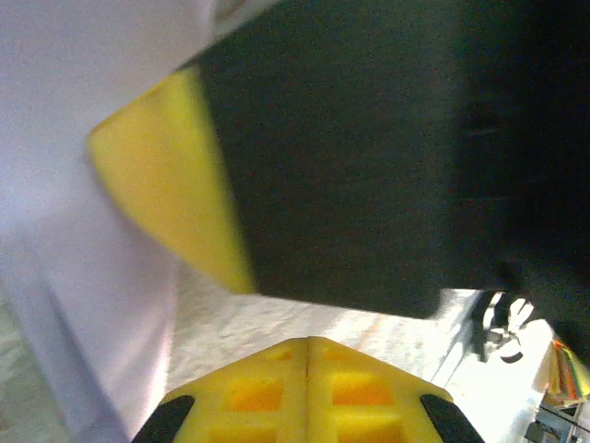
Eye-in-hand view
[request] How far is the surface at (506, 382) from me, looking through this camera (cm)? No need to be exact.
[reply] About 43 centimeters from the camera.
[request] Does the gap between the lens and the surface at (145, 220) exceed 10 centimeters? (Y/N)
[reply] N
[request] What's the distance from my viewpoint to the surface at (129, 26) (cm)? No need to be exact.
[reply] It's 7 centimeters away.
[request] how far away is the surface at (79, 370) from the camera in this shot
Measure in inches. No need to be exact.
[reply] Roughly 3 inches from the viewpoint.
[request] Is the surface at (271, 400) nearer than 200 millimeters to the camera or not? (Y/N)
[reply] Y
